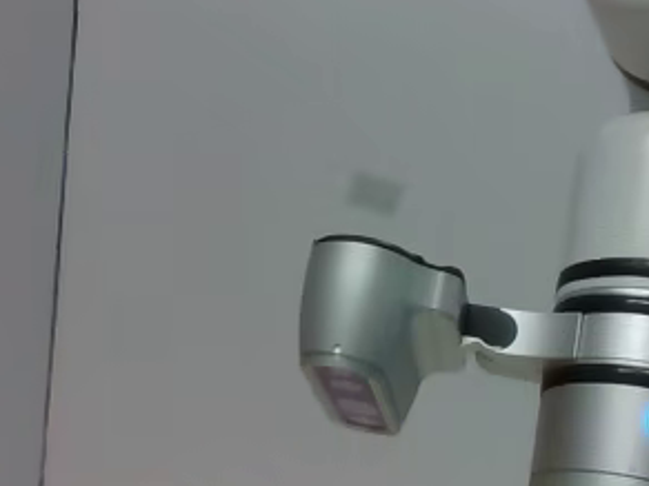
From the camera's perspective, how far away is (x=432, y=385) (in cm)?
79.0

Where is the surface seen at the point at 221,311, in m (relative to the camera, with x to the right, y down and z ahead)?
(-0.063, 0.042, 0.816)

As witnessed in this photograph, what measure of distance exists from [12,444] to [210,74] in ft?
0.827

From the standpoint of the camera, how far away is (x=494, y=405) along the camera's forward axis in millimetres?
784

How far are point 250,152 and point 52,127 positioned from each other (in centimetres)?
12.3

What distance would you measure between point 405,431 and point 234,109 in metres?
0.218

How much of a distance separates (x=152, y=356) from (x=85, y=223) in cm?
9.2

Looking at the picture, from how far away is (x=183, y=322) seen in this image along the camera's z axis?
821mm

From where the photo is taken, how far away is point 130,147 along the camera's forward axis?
82.6 cm

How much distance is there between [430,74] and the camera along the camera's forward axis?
2.585 feet

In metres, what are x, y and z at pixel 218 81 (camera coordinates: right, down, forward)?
(-0.064, -0.098, 0.814)

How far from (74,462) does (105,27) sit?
10.62 inches

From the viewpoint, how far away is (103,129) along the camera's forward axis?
82.9cm

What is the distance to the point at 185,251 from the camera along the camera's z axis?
32.29 inches

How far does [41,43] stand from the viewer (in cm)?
80.1

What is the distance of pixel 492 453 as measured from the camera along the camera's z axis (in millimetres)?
785

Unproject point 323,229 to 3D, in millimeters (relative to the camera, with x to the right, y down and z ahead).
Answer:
(-1, -8, 803)

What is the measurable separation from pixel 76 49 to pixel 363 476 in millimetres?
313
